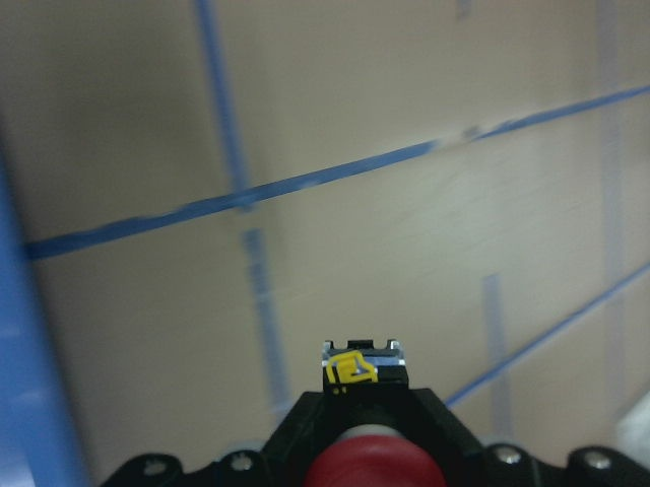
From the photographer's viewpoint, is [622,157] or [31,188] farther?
[622,157]

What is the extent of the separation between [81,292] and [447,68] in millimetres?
354

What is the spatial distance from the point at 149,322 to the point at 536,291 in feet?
1.41

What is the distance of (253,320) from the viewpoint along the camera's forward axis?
0.34m

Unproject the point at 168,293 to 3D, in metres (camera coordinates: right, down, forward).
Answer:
(-0.102, 0.031, 0.301)

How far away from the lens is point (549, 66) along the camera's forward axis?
53.7 cm

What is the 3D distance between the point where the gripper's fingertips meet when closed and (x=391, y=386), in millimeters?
21

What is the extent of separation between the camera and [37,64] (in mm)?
249

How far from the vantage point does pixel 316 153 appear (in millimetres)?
364

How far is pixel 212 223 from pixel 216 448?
0.524 feet

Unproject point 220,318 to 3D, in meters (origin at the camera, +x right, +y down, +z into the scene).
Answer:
(-0.074, 0.050, 0.325)

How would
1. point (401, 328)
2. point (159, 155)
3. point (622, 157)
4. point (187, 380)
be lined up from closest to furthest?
point (159, 155) → point (187, 380) → point (401, 328) → point (622, 157)

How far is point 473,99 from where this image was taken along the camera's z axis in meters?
0.46

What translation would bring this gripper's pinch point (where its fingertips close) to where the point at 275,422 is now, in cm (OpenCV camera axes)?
(-5.3, 7.9, 20.3)

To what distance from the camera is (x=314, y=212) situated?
1.203 ft

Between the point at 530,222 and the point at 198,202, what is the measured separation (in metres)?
0.39

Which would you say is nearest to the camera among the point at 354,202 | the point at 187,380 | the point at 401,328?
the point at 187,380

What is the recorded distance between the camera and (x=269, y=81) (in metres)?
0.34

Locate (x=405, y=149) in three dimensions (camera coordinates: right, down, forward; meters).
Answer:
(0.068, -0.084, 0.413)

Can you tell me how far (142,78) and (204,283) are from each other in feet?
0.44

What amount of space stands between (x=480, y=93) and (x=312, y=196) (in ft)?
0.72

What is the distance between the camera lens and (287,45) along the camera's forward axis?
343 millimetres

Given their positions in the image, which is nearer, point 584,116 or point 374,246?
point 374,246

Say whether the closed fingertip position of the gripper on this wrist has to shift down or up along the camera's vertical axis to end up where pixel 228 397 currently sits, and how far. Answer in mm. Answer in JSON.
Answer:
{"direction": "down", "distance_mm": 51}

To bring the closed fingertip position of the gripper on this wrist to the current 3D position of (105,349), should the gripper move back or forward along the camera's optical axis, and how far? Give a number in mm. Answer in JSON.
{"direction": "forward", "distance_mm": 120}

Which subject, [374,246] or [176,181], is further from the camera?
[374,246]

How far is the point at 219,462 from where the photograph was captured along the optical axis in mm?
110
